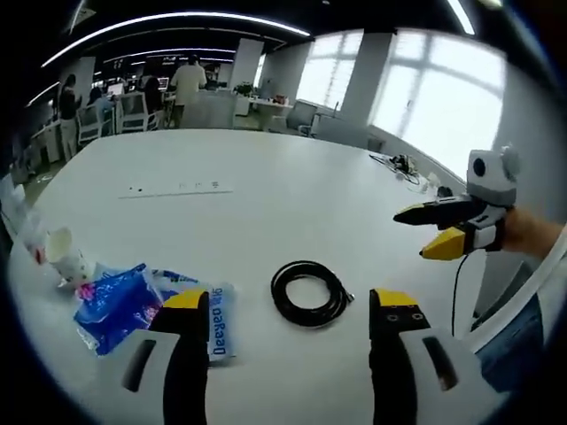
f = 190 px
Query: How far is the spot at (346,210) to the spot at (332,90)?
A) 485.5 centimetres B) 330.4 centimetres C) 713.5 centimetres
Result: B) 330.4 centimetres
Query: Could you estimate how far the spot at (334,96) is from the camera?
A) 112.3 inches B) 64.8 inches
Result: A) 112.3 inches
